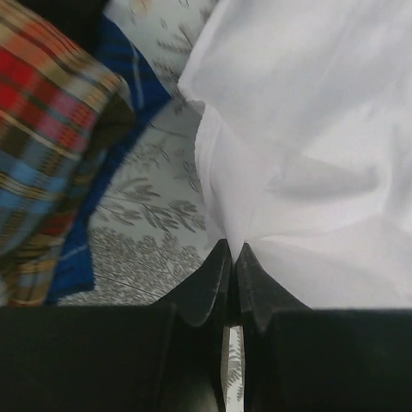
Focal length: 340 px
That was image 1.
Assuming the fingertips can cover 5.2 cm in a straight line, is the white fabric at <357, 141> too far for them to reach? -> yes
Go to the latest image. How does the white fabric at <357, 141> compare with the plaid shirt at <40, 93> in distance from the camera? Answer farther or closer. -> farther
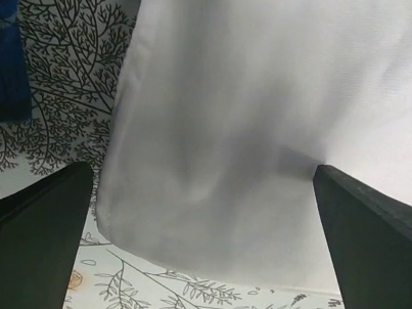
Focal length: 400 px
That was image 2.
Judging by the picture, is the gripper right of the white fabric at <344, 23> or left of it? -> left
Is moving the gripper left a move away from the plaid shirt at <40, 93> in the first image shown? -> no
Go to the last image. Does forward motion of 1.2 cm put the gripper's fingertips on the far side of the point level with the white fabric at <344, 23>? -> no
